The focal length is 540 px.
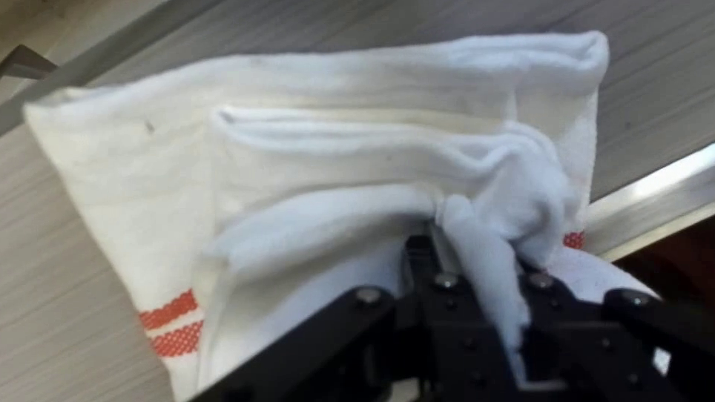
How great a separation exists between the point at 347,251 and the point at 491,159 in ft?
0.16

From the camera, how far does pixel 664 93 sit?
0.528 feet

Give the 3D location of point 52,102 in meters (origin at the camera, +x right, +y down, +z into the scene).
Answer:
(-0.074, -0.024, 0.131)

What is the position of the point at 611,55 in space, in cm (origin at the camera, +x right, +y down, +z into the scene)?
(7.1, -4.0, 15.1)

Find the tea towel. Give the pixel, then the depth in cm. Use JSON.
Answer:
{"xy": [328, 150], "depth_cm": 14.5}

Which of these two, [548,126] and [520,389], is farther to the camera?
[548,126]

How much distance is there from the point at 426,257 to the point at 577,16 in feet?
0.25

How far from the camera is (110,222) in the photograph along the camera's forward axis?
150mm

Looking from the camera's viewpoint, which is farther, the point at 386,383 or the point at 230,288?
the point at 230,288

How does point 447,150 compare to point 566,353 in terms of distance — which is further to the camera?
point 447,150

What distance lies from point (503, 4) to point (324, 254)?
0.08 m

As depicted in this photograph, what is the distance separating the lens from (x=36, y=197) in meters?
0.15

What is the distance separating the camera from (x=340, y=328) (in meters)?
0.11

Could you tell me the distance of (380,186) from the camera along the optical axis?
152 millimetres

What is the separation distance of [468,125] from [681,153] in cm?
7.8

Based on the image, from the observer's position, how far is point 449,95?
144 millimetres

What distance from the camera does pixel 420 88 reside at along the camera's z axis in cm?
14.2

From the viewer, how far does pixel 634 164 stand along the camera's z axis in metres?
0.17
